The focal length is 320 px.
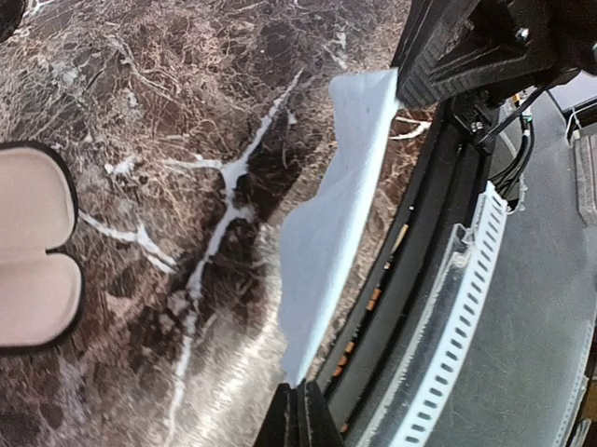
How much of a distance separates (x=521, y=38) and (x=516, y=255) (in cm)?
25.9

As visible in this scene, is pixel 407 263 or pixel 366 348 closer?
pixel 366 348

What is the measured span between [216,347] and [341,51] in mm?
243

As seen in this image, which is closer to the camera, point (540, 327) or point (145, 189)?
point (145, 189)

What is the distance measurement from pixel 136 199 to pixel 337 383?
170 millimetres

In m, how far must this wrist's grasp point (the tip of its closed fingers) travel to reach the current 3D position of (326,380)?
0.110

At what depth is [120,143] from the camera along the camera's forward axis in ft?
0.557

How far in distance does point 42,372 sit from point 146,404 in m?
0.066

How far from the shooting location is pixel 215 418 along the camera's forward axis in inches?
6.42

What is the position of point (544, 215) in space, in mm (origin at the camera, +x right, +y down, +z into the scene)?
(323, -12, 319)

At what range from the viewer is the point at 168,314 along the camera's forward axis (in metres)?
0.165

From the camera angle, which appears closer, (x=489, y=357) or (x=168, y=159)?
(x=168, y=159)

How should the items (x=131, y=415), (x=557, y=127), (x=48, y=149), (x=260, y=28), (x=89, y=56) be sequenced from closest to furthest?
(x=48, y=149)
(x=131, y=415)
(x=89, y=56)
(x=260, y=28)
(x=557, y=127)

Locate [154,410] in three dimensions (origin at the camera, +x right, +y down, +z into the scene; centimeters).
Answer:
(-7.8, 10.6, 15.1)

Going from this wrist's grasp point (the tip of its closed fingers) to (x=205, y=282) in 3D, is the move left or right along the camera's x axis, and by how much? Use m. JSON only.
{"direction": "left", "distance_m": 0.050}

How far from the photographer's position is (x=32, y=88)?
0.150 metres

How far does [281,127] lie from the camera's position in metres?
0.209

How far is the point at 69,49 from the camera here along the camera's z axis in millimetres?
163

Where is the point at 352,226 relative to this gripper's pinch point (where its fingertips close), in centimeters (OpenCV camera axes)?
(1.7, -5.3, 0.5)

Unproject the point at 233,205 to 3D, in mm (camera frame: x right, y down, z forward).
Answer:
(-34, -12, 189)

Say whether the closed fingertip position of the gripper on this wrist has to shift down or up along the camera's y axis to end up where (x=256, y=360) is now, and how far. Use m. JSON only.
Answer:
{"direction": "down", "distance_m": 0.027}

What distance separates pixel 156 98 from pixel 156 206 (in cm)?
7.1

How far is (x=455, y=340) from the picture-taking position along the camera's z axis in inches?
9.09

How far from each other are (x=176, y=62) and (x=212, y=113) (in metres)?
0.047

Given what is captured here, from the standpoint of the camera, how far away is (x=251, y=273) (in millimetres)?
186

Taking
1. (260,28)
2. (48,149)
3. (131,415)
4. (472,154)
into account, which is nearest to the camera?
(48,149)

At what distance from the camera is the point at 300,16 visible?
0.234 metres
